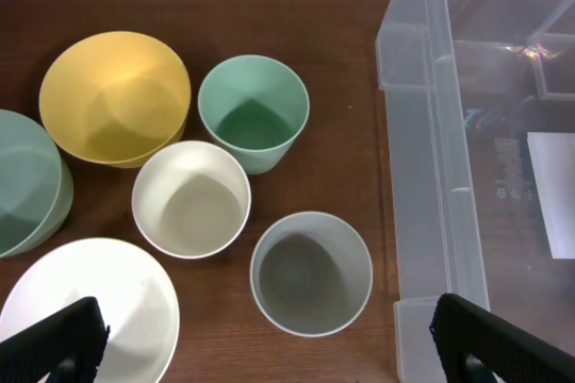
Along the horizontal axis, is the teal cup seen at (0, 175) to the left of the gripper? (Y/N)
Y.

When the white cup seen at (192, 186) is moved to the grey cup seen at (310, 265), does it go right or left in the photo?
Right.

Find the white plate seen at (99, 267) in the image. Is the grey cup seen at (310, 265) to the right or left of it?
Right.

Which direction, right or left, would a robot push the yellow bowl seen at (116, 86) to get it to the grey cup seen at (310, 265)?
Right.

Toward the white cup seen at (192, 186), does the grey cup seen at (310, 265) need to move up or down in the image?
Up.

